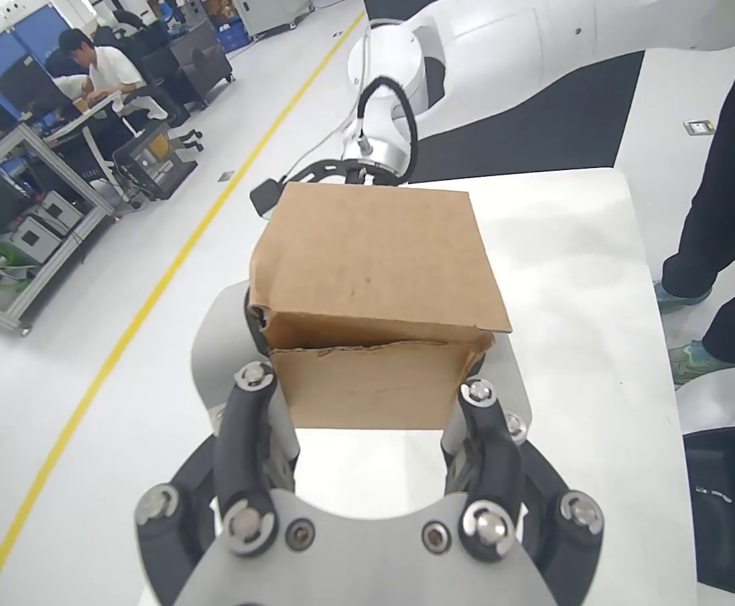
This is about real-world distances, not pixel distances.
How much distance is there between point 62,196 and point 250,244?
6.521 ft

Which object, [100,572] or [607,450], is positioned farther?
[100,572]

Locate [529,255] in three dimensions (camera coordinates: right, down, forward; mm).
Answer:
(251, -74, 494)

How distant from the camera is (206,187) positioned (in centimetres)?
257.7

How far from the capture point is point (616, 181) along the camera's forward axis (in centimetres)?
52.2

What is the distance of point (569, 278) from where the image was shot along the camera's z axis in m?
0.452

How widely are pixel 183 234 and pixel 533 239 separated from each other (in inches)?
93.32

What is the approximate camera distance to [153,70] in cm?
340.0

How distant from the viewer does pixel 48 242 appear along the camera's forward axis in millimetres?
2289

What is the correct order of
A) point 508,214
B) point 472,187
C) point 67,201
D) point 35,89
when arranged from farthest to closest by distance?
point 67,201, point 35,89, point 472,187, point 508,214

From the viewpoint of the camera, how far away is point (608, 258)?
0.450 meters

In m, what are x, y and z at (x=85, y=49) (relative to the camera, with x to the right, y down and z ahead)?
(-2.159, -1.947, 2.268)

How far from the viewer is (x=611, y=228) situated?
47.6 cm

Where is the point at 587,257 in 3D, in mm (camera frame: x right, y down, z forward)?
(322, -67, 462)

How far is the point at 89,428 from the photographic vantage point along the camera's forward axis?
1465 millimetres

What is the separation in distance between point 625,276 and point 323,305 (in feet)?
1.619

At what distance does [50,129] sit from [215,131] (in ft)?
4.626

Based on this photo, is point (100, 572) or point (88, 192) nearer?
point (100, 572)

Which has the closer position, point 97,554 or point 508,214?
point 508,214

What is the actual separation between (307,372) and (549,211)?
0.561 metres

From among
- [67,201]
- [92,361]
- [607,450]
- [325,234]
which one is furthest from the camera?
[67,201]

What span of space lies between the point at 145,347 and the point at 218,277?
53.2 centimetres

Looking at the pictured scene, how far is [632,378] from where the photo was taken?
353 mm
